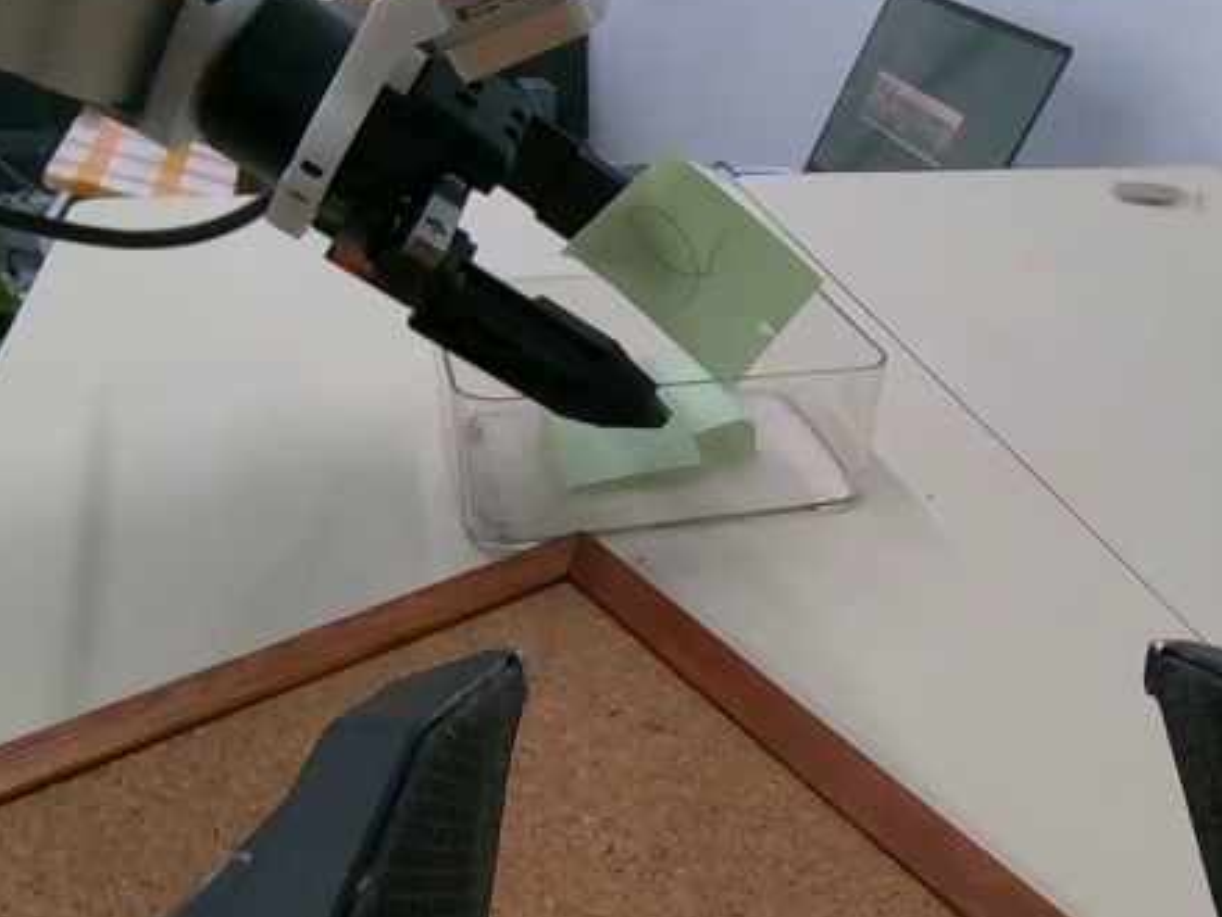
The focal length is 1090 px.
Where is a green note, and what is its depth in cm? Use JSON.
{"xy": [679, 248], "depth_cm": 34.3}
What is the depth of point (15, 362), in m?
0.460
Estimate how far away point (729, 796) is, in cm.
27.3
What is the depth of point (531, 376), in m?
0.321
